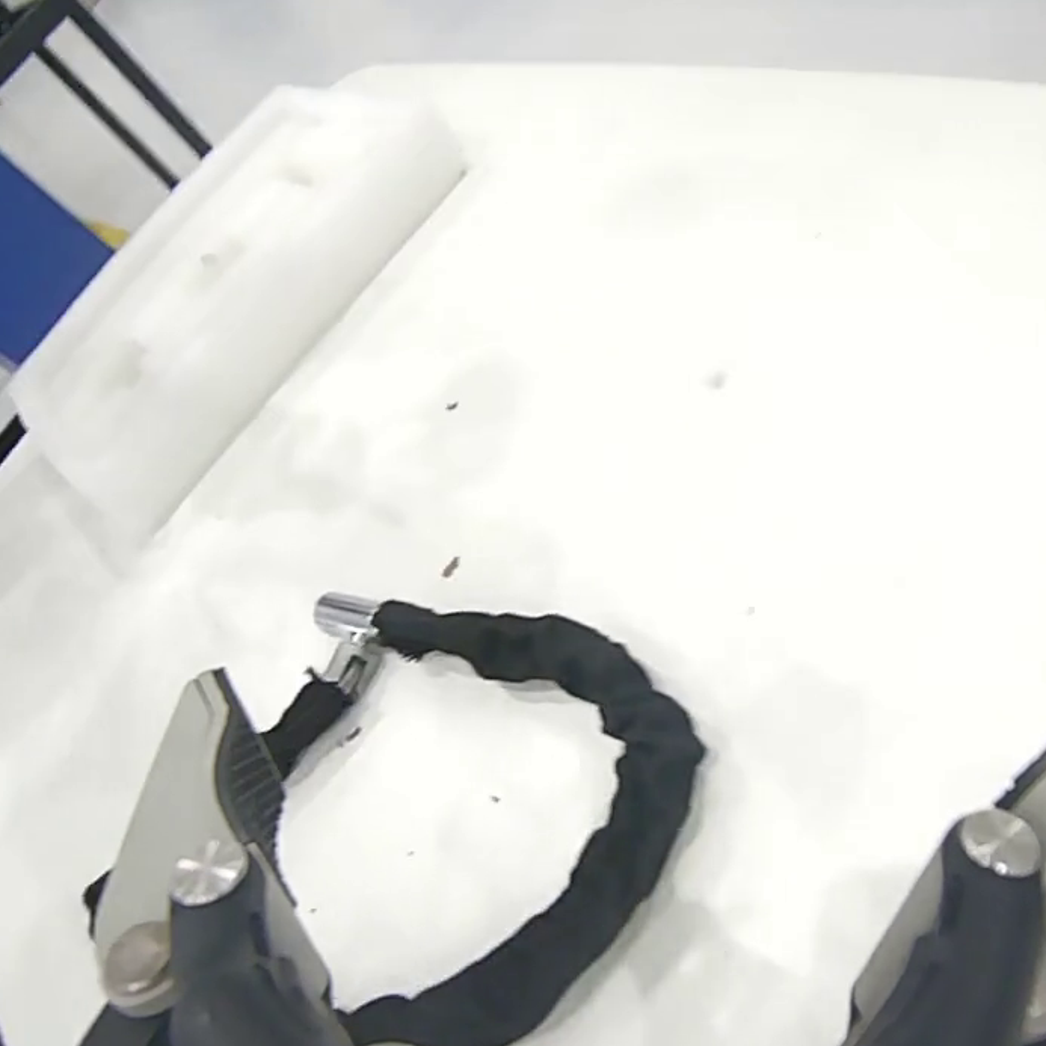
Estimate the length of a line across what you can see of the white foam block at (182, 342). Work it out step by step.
True size ≈ 29.4 cm
Edge pixels: (65, 479), (391, 100)
Size in pixels = sqrt((391 - 65)^2 + (479 - 100)^2) = 500 px
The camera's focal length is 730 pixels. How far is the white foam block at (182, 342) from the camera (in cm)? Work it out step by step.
Distance from the camera = focal length * true size / size in pixels = 730 * 29.4 / 500 = 42.9 cm
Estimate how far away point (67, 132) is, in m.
3.180
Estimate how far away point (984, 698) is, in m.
0.207
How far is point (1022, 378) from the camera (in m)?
0.243
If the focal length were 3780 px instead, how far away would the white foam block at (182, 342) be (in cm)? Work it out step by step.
Distance from the camera = focal length * true size / size in pixels = 3780 * 29.4 / 500 = 222.3 cm
